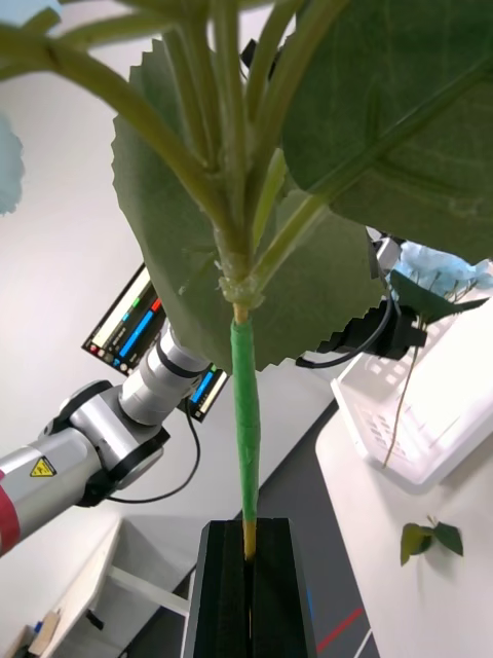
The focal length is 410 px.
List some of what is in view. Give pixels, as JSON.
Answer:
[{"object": "blue flower stem", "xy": [245, 411]}]

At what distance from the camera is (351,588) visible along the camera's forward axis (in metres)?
1.631

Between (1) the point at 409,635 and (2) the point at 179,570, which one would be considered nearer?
(1) the point at 409,635

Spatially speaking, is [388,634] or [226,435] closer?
[388,634]

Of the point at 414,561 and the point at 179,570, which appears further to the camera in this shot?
the point at 179,570

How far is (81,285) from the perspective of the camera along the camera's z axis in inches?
88.29

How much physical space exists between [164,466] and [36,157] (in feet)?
6.420

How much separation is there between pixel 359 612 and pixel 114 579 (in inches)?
70.94

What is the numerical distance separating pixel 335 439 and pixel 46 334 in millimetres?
1930

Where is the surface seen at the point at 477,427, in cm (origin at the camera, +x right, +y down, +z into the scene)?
(32.4, 13.3, 55.1)

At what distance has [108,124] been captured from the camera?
2.036m

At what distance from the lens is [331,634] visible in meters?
1.582

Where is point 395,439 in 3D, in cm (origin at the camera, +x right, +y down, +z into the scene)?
(27.1, 19.1, 70.5)

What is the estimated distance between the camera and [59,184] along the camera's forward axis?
210.0 cm

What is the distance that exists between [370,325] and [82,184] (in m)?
2.083

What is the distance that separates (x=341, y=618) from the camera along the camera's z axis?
159.0cm

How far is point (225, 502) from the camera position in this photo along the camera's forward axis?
2823mm

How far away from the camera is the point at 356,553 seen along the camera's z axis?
67.1 cm
